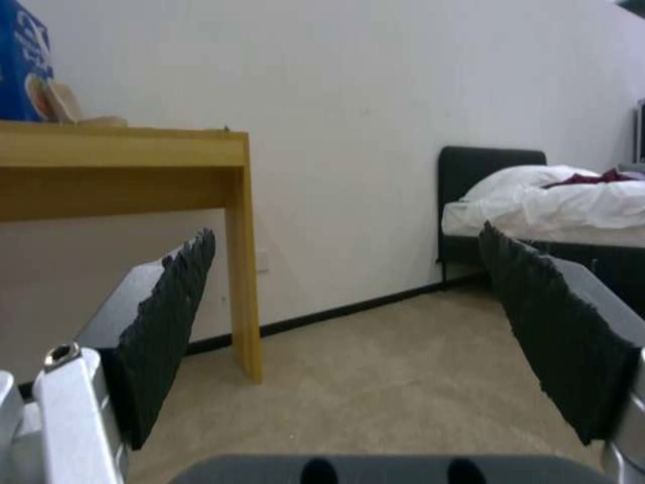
Point (515, 186) closer than 130 centimetres to the lens?
Answer: no
Is point (591, 43) or point (173, 98) the nearer one?
Answer: point (173, 98)
How much distance separates the camera from point (275, 100)? Roughly is fine. Say it as you would aloud.
Answer: one hundred seventy-nine centimetres
I need to know which is nearer the camera, point (319, 271) or point (203, 74).
Answer: point (203, 74)
I'd like the distance from the camera to point (290, 189). Roughly is fine. Say it as you would aloud.
Answer: one hundred eighty-six centimetres
Please estimate how far point (173, 98) lies from point (591, 43). Roughly is fine. Say it as you would aloud.
Answer: four hundred five centimetres
